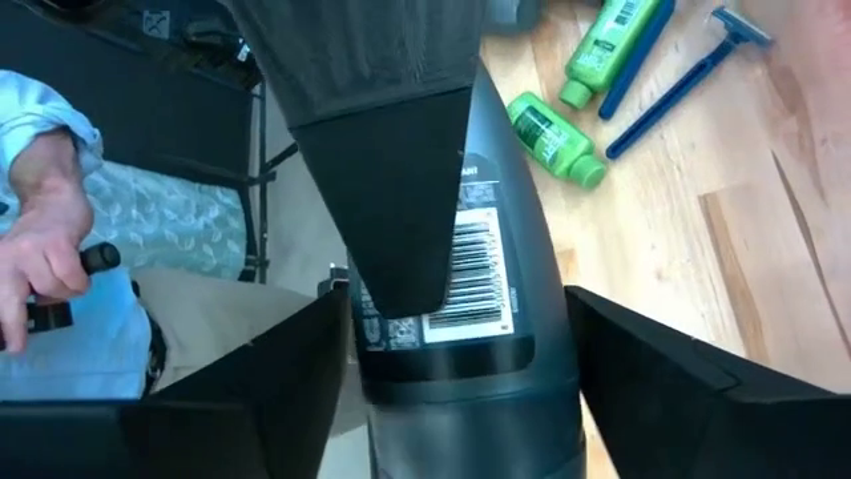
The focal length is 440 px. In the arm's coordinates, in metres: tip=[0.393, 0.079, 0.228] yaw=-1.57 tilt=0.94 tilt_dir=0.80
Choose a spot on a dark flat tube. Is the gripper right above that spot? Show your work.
Dark flat tube: pixel (464, 331)
Going straight down, the gripper lands at: (465, 311)
Gap right in the picture ~ 0.015 m
Gap up in the picture ~ -0.005 m
Picture right, in the arm's axes = (cos(yaw), sin(yaw)) = (cos(-1.57), sin(-1.57)) = (0.001, -1.000)
Picture up, in the arm's axes = (-sin(yaw), cos(yaw)) = (1.000, 0.001)
Move = gap right * picture right + gap up * picture up = 0.015 * (0.001, -1.000) + (-0.005) * (1.000, 0.001) = (-0.005, -0.015) m
Goal = tip + move = (0.393, 0.079) + (-0.005, -0.015) = (0.388, 0.064) m
Distance to move = sqrt((-0.005)**2 + (-0.015)**2) = 0.016 m
Lined up (within 0.02 m)? 0.016 < 0.02, so yes
